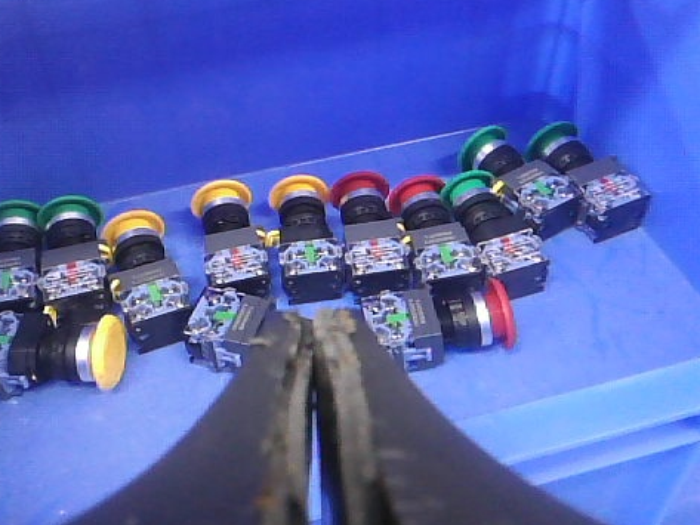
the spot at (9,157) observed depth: 43.5 cm
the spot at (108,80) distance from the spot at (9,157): 8.0 cm
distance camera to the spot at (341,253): 42.2 cm
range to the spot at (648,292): 42.7 cm
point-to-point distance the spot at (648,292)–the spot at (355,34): 23.1 cm
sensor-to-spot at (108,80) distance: 42.0 cm
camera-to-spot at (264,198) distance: 48.5 cm
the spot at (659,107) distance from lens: 41.6 cm
